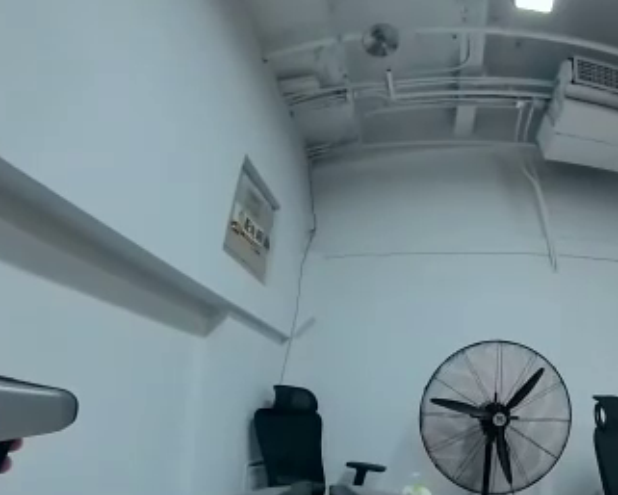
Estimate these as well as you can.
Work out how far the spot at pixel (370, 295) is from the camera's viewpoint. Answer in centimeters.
198.6 cm.

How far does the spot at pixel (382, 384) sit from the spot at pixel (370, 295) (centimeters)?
62.1 cm.

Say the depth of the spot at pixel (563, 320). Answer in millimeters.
1512 mm.

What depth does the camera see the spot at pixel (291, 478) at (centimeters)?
99.0 cm.

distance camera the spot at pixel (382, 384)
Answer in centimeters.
165.3 cm.

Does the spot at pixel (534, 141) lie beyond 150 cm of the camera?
Yes.

